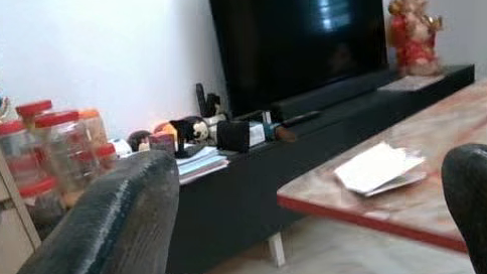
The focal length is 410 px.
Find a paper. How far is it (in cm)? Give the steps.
Position in the image: (371, 169)
Opposite edges: (344, 184), (406, 151)
Size in the image = √((406 - 344)² + (184 - 151)²) = 70 px
Real size ≈ 9.5 cm
Depth = focal length · real size / size in the image = 410 · 9.5 / 70 = 55.6 cm
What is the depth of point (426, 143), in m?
0.639
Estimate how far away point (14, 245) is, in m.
0.829
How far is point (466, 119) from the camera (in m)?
0.720
